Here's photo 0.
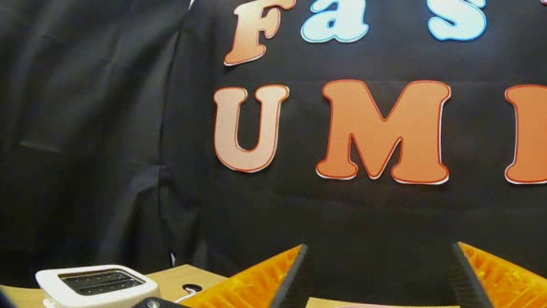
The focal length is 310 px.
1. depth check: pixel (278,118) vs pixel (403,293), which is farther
pixel (278,118)
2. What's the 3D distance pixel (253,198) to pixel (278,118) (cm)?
About 31.4 centimetres apart.
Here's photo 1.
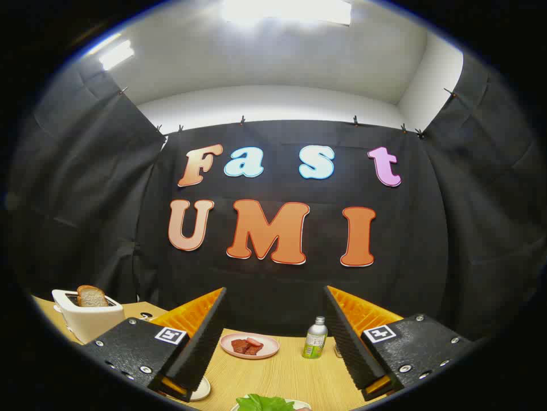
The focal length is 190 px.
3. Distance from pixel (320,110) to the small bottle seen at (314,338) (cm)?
Looks like 207.5 centimetres.
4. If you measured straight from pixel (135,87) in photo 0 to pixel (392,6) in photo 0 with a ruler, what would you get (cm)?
Just about 106.9 centimetres.
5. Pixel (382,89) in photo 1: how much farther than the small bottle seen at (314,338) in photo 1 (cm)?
By about 134.4 centimetres.
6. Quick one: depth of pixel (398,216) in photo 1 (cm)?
Roughly 80.2 centimetres from the viewpoint.
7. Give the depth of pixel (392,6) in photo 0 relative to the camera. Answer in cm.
Approximately 87.1 centimetres.
